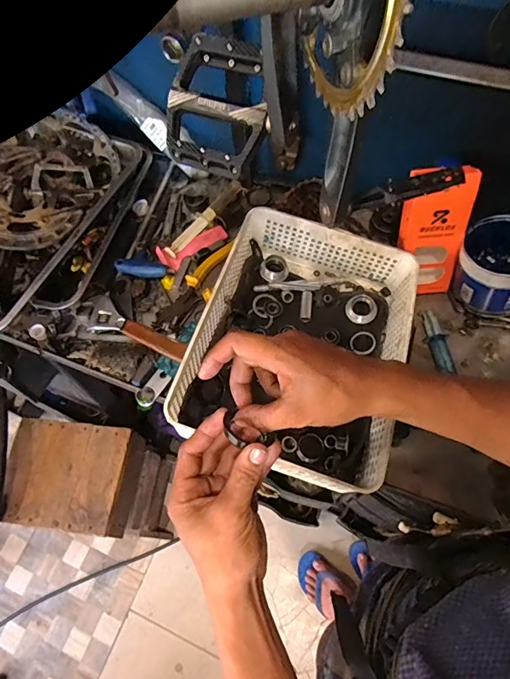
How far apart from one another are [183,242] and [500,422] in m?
0.523

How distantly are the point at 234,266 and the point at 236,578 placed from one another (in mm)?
394

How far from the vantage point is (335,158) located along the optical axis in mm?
343

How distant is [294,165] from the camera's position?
2.207ft

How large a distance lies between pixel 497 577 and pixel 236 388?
26.1 centimetres

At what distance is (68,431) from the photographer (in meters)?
1.054

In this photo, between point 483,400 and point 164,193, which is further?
point 164,193

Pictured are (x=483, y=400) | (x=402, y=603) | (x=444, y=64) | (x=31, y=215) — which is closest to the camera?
(x=483, y=400)

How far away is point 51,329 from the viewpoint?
0.628 metres

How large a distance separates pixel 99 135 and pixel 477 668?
80.8cm

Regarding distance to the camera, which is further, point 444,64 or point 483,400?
point 444,64

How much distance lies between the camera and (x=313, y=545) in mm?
1257

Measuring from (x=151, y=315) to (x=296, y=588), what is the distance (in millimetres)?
995

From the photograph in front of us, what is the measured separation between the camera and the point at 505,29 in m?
0.411

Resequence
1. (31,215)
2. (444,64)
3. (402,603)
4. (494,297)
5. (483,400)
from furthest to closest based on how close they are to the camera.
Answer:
(31,215), (494,297), (444,64), (402,603), (483,400)

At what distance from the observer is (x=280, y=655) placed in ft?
1.091

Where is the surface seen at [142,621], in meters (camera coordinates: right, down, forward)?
(-0.328, 0.820, 1.206)

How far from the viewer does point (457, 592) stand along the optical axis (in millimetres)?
343

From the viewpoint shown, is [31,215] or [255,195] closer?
[31,215]

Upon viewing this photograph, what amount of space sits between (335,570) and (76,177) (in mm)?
1213

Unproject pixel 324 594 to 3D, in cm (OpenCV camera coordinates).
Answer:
(19.5, 71.6, 116.4)

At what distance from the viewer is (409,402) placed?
329 mm

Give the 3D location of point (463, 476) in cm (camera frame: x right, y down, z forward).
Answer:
(26.2, 17.3, 52.1)
